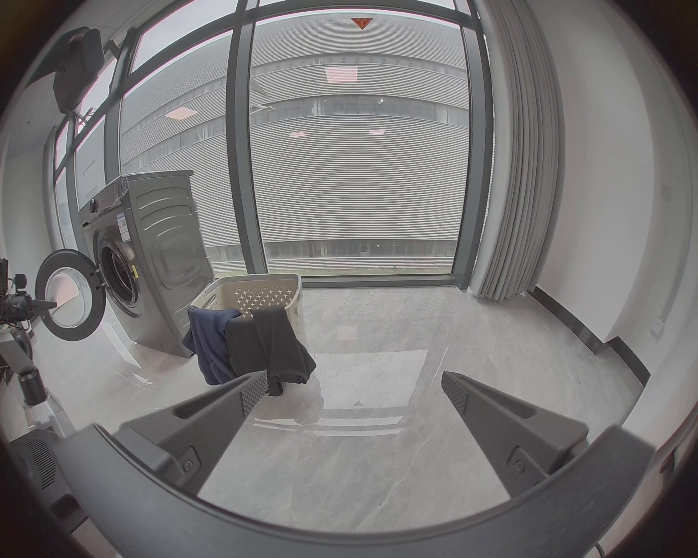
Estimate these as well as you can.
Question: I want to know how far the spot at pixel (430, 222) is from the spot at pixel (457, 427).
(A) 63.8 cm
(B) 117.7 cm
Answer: B

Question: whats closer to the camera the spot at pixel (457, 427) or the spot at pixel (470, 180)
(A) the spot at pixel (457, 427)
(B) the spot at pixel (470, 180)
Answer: A

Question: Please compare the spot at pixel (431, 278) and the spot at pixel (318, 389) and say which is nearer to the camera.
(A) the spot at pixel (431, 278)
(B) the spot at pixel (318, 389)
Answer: B

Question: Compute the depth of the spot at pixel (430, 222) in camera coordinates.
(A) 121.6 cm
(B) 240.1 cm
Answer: A

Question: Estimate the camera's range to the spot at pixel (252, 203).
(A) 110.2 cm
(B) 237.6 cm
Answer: A

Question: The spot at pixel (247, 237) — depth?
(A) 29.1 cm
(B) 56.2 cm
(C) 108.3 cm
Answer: C

